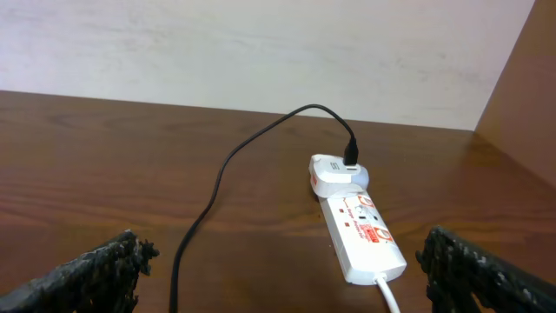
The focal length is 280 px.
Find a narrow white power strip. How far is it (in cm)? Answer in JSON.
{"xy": [373, 263], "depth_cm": 27.6}
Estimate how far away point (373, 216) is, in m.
0.333
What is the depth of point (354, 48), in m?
0.567
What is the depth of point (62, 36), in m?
0.515
